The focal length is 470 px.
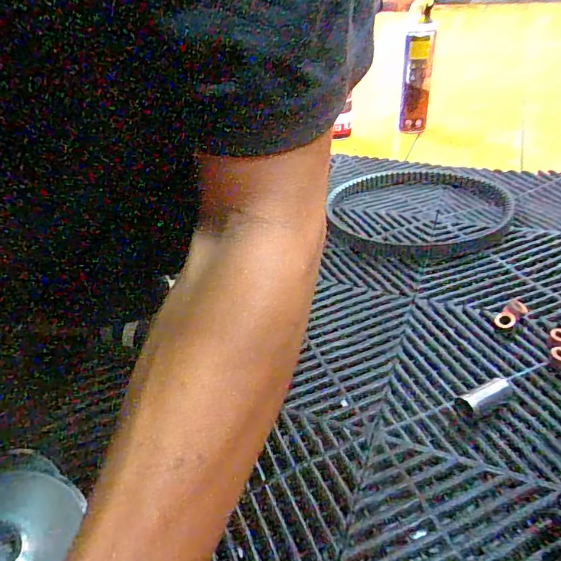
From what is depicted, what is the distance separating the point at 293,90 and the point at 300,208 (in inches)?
2.05

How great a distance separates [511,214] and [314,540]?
52.5cm

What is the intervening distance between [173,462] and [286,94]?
164mm

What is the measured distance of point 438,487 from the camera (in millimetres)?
368

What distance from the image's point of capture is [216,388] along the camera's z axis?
0.199 m

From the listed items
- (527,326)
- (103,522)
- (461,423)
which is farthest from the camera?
(527,326)

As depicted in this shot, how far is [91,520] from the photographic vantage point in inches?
7.19

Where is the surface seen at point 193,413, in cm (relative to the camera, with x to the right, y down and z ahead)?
(-3.6, 5.5, 19.5)

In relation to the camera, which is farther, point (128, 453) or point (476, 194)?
point (476, 194)

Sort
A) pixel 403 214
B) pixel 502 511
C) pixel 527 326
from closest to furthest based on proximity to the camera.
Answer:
pixel 502 511
pixel 527 326
pixel 403 214

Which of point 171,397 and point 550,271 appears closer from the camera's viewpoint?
point 171,397

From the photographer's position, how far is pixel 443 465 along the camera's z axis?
38.2cm

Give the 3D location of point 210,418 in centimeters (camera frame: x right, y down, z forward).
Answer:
(-2.9, 5.8, 19.6)

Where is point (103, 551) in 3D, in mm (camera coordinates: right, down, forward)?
(-67, 102, 176)

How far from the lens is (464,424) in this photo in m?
0.407

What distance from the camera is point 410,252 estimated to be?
0.649m

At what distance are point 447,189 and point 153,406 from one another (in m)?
0.711

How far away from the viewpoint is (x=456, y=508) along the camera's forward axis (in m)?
0.357

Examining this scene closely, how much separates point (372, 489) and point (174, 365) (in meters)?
0.243

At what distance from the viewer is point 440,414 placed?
1.378 feet

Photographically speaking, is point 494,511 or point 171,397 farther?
point 494,511

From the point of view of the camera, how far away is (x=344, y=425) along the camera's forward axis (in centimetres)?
41.7

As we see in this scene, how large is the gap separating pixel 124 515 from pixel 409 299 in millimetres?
433
